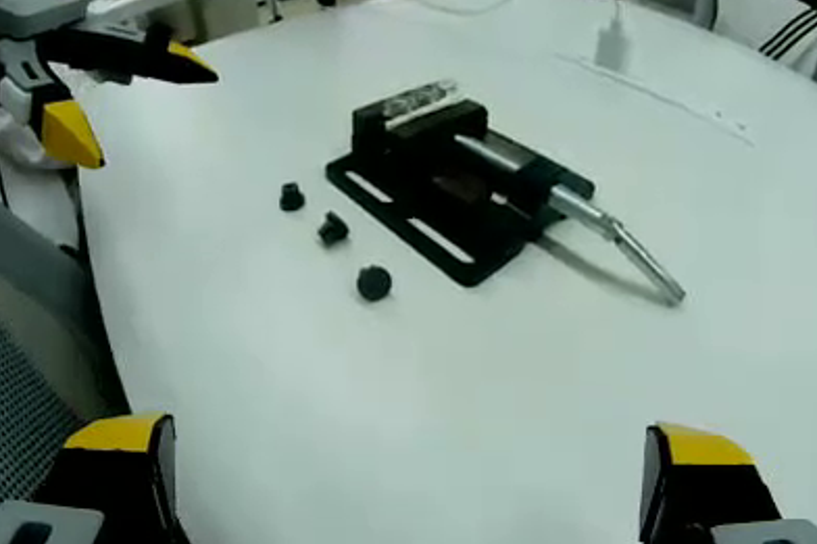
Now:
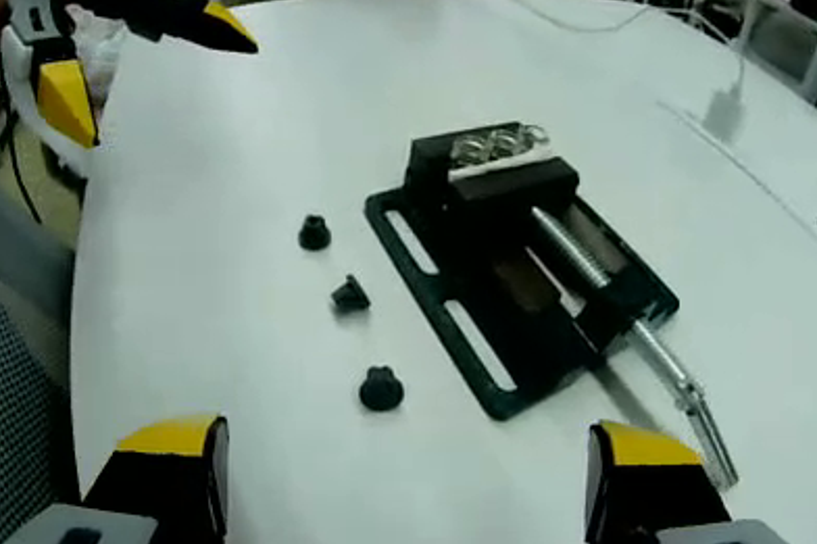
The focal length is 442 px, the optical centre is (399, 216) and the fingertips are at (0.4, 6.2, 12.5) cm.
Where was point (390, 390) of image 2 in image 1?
[381, 279]
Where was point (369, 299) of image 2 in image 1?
[347, 227]
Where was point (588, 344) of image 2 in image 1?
[524, 217]
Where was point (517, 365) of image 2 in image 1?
[470, 245]
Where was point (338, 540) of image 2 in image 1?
[368, 399]
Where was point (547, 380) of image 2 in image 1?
[498, 253]
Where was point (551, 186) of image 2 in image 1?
[466, 118]
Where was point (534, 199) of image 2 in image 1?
[455, 129]
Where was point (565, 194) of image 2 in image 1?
[480, 124]
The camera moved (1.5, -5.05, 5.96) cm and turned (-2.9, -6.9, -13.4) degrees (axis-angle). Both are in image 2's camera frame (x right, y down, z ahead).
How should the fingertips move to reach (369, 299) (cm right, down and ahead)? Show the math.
Same point in image 1: (347, 227)
Lens distortion: small
Without the rotation = (347, 227) rotated by (2.9, 6.9, 13.4) degrees = (401, 199)
Shift in y = 199 - 299 = -100 px
Pixels from centre = 199 - 216 = -17 px
Depth = (focal length · move down - pixels from centre · move ahead) / shift = (442 · (-5.05) - (-17) · 5.96) / (-100) = (-2232.1 - (-101.32)) / (-100) = -2130.78 / (-100) = 21.3 cm
Right of the camera = (x - centre x) · depth / focal length = (369 - 399) · 21.3 / 442 = -1.4 cm
Down from the camera = (y - centre y) · depth / focal length = (299 - 216) · 21.3 / 442 = 4.0 cm
From the fingertips = (right, down, depth) - fingertips = (-1.4, 4.0, 21.3) - (0.4, 6.2, 12.5) = (-1.8, -2.2, 8.8) cm
Between the fingers? no
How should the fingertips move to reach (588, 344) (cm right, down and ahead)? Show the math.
Same point in image 1: (524, 217)
Lens distortion: too large to triangulate
Depth by eye ≈ 17.8 cm
Right of the camera ≈ 8.4 cm
Down from the camera ≈ 5.7 cm
From the fingertips = (right, down, depth) - fingertips = (8.4, 5.7, 17.8) - (0.4, 6.2, 12.5) = (8.0, -0.5, 5.3) cm
Between the fingers? no
